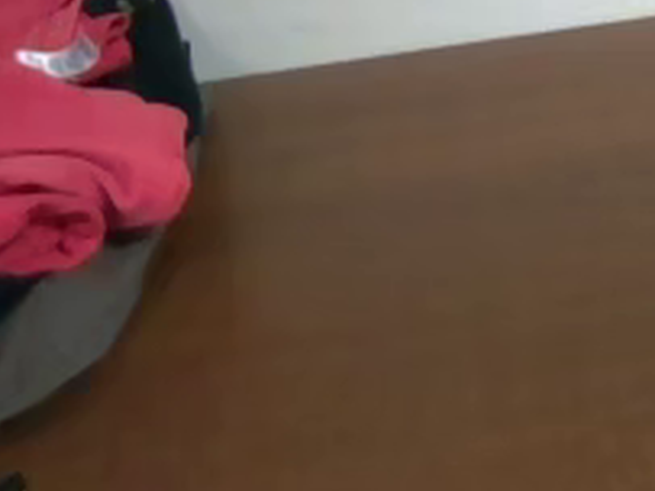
Q1. Guess how far the point at (514,253) is from the lens.
(A) 36.4 inches
(B) 17.1 inches
A1. (B)

Q2. Guess how far the point at (430,285) is from the lens.
(A) 16.9 inches
(B) 27.0 inches
A2. (A)

Q3. Guess how far the point at (130,85) is from the lens.
(A) 20.4 inches
(B) 7.1 inches
(C) 4.2 inches
(D) 12.0 inches
A3. (A)

Q4. Guess how far the point at (40,11) is from the lens.
(A) 11.7 inches
(B) 21.6 inches
A4. (B)

Q5. Guess how far the point at (143,211) is from the lens.
(A) 32.3 inches
(B) 17.3 inches
A5. (B)

